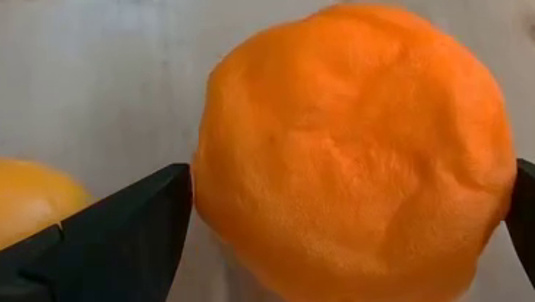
Depth aside, aligning with the round orange fruit needs a move of 0.2 cm to the left and 1.6 cm up.
